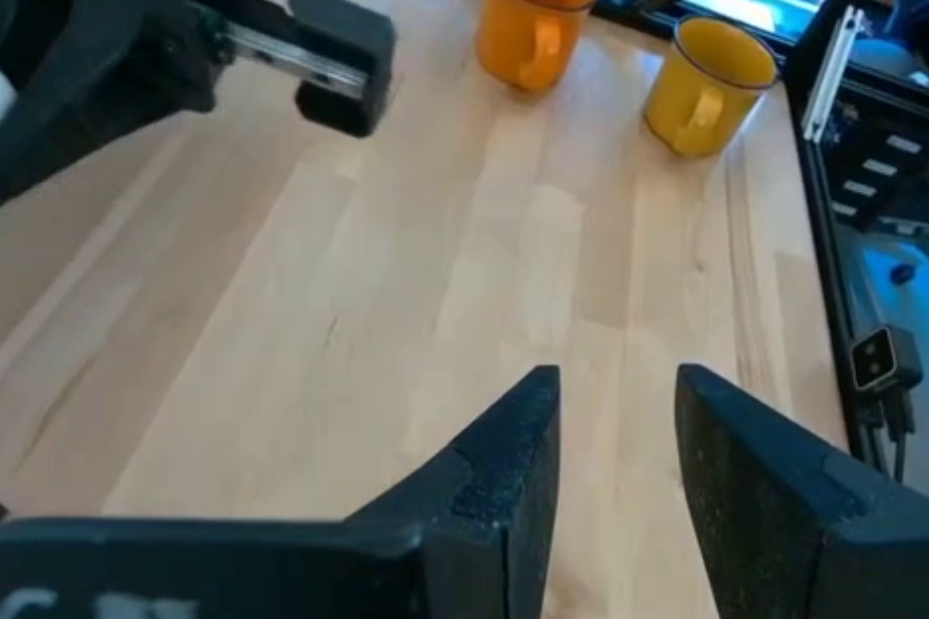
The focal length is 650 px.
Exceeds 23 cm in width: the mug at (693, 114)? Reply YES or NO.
NO
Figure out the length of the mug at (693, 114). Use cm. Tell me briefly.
Best guess, 13.8 cm.
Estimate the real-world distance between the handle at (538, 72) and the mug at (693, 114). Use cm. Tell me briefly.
About 15.3 cm.
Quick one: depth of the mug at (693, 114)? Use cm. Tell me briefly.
That's 60.4 cm.
